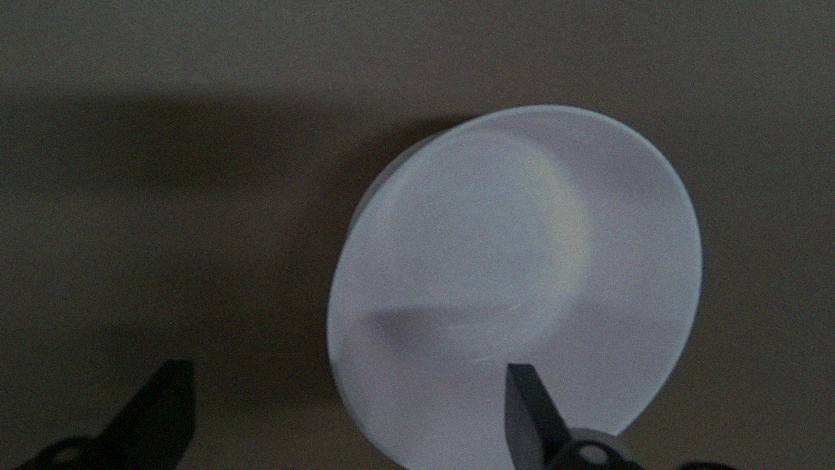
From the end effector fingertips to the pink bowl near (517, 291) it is 8 cm.
